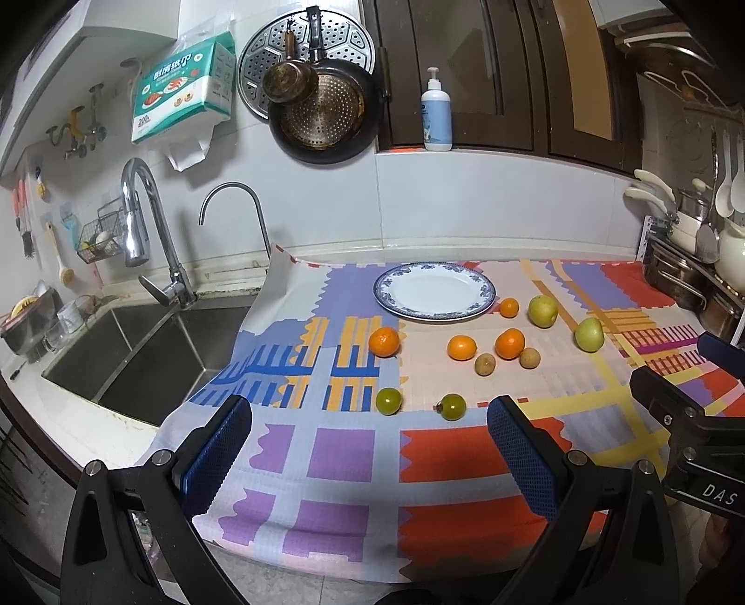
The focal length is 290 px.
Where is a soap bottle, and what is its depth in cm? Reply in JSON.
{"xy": [436, 101], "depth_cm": 42.7}
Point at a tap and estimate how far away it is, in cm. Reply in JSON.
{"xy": [179, 288], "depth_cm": 57.3}
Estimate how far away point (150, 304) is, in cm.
64.8
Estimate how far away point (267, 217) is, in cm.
58.5
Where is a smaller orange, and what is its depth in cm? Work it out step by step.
Position in the image: (384, 343)
Endpoints: (368, 342), (400, 342)
Size in pixels = 400 - 368 = 32 px
Physical size: about 4.0 cm
Depth = focal length * physical size / size in pixels = 290 * 4.0 / 32 = 36.2 cm
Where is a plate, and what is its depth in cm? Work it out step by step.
Position in the image: (415, 291)
Endpoints: (373, 291), (495, 291)
Size in pixels = 495 - 373 = 122 px
Physical size: about 21.6 cm
Depth = focal length * physical size / size in pixels = 290 * 21.6 / 122 = 51.3 cm
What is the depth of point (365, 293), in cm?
52.2
